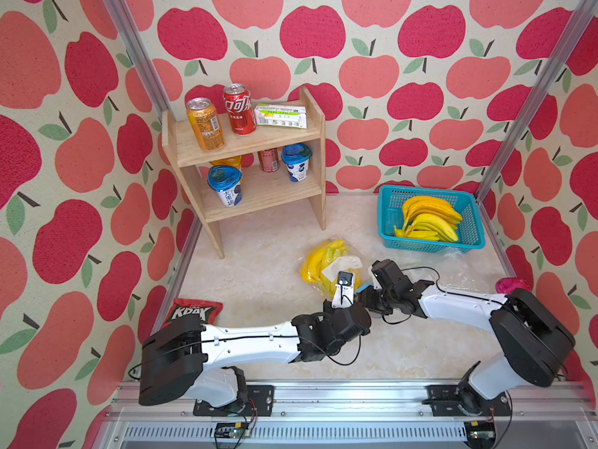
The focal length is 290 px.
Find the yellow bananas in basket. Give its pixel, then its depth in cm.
(438, 231), 103.7 cm
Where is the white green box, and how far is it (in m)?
(266, 115), 0.783 m
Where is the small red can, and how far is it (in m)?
(269, 161), 0.961 m
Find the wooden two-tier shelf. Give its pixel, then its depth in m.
(266, 169), 0.988 m
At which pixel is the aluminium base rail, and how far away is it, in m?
(300, 416), 0.817 m
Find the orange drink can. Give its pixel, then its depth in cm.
(203, 113), 65.4 cm
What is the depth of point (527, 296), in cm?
49.0
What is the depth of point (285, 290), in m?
0.959
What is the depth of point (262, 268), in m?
1.010
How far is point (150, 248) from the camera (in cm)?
89.6
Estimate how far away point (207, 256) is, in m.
1.042
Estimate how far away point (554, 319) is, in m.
0.476
